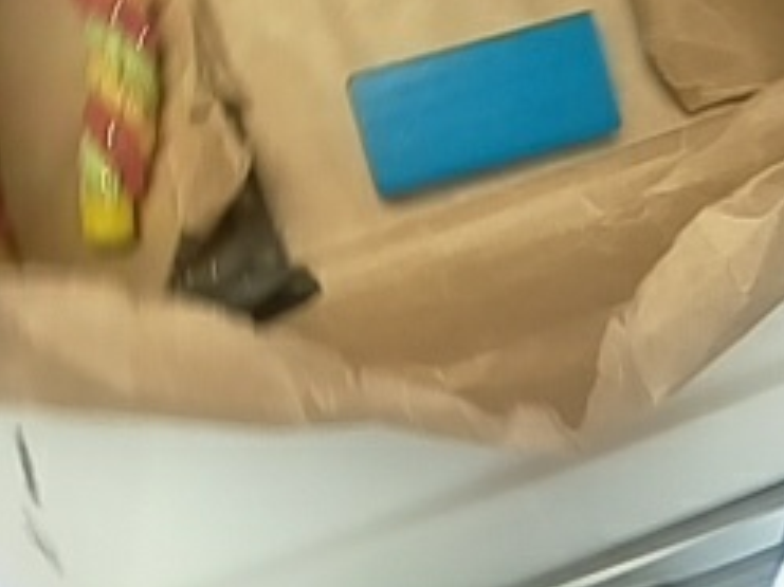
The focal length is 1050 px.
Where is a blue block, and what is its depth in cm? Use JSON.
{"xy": [499, 103], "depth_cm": 25.6}
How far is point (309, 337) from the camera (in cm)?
25.9
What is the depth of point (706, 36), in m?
0.26
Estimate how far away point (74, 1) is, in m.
0.27
